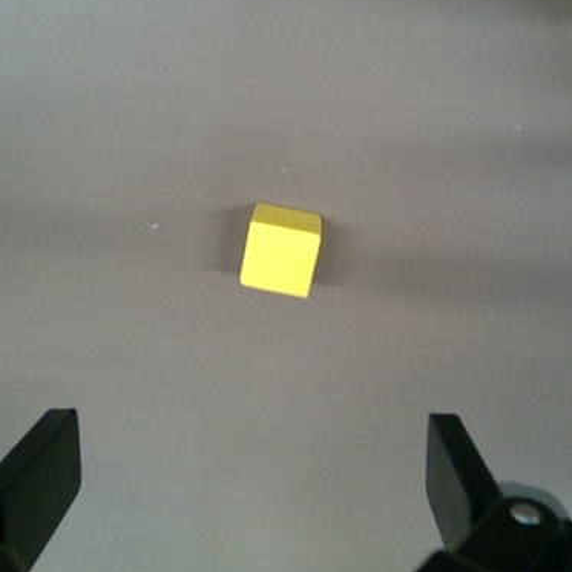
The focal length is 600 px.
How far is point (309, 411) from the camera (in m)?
0.513
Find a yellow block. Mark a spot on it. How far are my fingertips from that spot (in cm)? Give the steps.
Where the fingertips would meet: at (259, 428), depth ≈ 16.4 cm
Yellow block: at (281, 252), depth ≈ 41.9 cm
Ahead = object depth − fingertip depth = 41.9 − 16.4 = 25.5 cm
Right of the fingertips ≈ -0.1 cm
Down from the fingertips ≈ -3.2 cm
Distance = √(ahead² + right² + down²) = √(25.5² + (-0.1)² + (-3.2)²) = 25.7 cm
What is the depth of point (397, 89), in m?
0.431
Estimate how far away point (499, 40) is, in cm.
41.8
